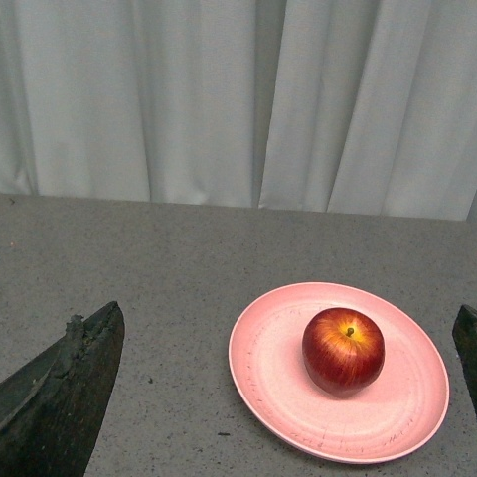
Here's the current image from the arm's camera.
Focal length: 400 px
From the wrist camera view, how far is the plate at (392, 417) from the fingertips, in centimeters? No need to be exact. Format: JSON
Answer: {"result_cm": 34}
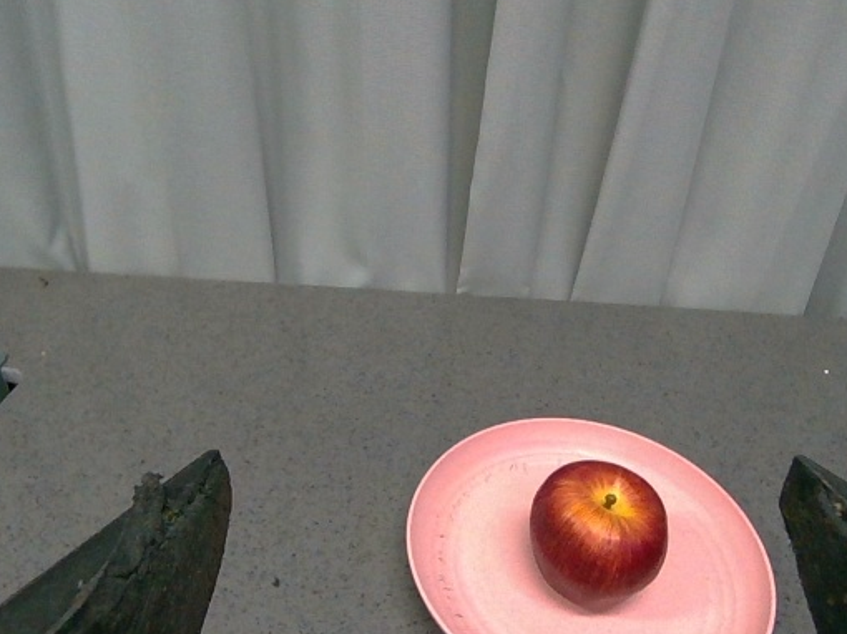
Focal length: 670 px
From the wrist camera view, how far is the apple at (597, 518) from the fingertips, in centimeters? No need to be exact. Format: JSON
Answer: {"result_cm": 29}
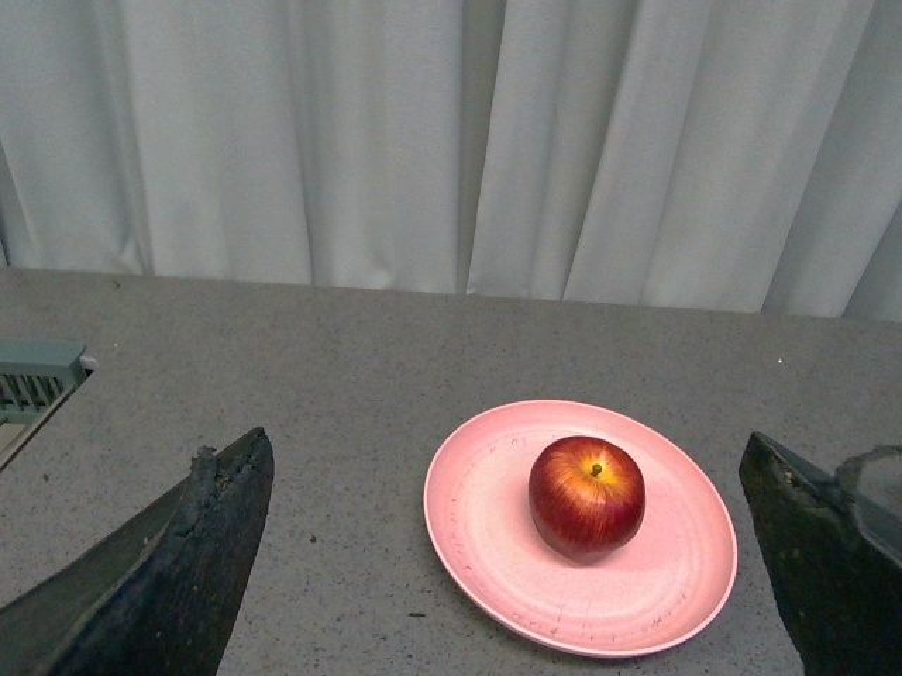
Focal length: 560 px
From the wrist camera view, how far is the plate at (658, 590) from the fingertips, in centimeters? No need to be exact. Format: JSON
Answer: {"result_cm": 35}
